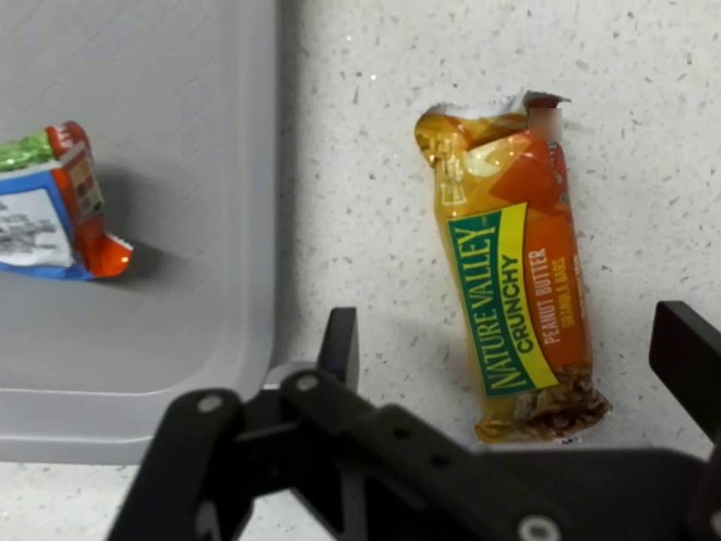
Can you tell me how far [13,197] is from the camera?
15.4 cm

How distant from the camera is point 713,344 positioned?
123 millimetres

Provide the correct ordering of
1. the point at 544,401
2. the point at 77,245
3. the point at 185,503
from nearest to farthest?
the point at 185,503, the point at 77,245, the point at 544,401

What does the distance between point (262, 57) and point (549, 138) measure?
0.087 m

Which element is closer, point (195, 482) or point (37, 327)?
point (195, 482)

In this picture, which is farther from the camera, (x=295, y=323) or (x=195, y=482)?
(x=295, y=323)

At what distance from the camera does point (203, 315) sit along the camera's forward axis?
8.04 inches

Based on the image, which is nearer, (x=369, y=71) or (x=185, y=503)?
(x=185, y=503)

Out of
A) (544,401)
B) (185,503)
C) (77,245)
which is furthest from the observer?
(544,401)

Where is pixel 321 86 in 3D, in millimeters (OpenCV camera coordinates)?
(-13, -59, 178)

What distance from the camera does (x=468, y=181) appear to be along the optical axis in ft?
0.534

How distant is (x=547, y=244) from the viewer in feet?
0.545

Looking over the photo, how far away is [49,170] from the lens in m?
0.152

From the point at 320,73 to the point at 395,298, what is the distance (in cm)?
8.2

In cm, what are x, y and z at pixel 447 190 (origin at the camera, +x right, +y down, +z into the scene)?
(2.7, -2.5, 16.7)

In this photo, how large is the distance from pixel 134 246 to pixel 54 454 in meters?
0.082

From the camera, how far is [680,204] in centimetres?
18.7

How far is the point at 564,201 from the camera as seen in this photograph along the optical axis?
0.533ft

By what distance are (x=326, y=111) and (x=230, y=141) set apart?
3.3 centimetres

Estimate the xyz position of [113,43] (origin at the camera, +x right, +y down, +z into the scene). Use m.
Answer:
(-0.075, -0.070, 0.174)

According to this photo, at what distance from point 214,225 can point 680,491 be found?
0.157 metres

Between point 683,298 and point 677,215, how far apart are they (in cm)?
3.3

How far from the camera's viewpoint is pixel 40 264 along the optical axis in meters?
0.167
